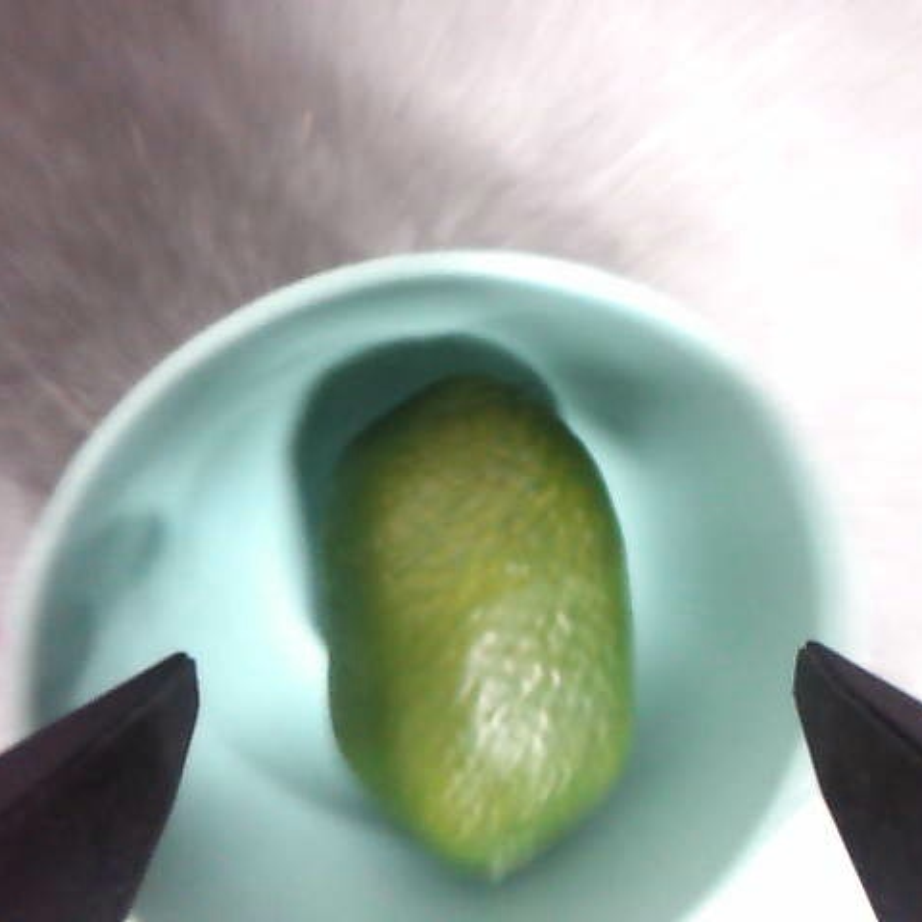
(1) State the distance between the gripper fingertips and the bowl at pixel (717, 500). (Unit: mm) Answer in a sentence.
Solution: The gap is 69 mm.
